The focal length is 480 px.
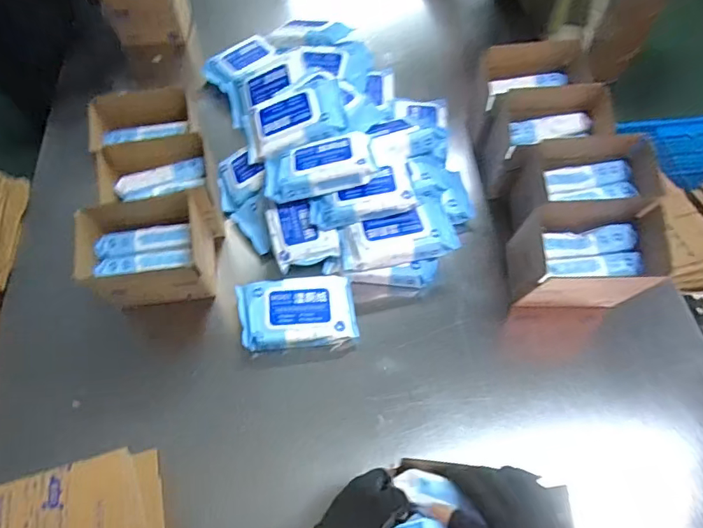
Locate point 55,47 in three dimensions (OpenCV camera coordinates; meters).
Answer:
(-0.775, -0.565, 1.208)

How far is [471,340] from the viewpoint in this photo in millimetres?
766

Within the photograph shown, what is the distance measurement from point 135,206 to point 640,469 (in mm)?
871

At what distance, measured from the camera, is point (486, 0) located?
1298 millimetres

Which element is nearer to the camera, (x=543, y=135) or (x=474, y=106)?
(x=543, y=135)

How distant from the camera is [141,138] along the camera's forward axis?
0.842m

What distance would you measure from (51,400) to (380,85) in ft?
2.837

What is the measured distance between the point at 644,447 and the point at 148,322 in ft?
2.621

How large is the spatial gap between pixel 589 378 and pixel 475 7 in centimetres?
100.9

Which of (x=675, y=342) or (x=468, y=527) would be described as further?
(x=675, y=342)

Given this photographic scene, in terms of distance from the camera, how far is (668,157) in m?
1.468

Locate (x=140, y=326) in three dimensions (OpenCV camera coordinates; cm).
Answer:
(-36.5, 10.7, 80.6)

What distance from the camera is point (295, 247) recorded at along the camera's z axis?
791 mm

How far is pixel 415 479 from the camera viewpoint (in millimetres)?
509

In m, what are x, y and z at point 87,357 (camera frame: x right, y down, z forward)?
(-0.428, 0.151, 0.752)

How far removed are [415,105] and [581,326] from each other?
1.802ft

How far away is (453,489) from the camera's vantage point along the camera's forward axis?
48.2cm

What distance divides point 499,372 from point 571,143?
41.8 centimetres

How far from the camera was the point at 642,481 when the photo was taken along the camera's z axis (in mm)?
699

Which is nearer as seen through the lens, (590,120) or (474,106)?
(590,120)

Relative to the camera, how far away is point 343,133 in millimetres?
822

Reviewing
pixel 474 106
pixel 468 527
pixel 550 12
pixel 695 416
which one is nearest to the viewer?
pixel 468 527

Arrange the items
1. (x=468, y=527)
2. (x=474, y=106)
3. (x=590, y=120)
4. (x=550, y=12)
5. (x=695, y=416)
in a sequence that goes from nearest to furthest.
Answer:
(x=468, y=527) → (x=695, y=416) → (x=590, y=120) → (x=474, y=106) → (x=550, y=12)
